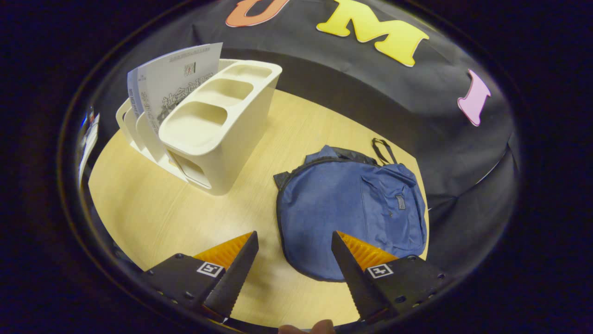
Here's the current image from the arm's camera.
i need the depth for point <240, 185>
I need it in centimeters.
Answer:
The camera is 29.2 centimeters from point <240, 185>.
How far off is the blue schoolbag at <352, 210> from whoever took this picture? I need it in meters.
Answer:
Its depth is about 0.276 meters.
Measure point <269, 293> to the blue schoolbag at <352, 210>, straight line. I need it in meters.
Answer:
Close to 0.239 meters.
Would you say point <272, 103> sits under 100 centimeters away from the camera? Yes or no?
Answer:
Yes
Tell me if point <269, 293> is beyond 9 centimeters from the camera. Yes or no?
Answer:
Yes
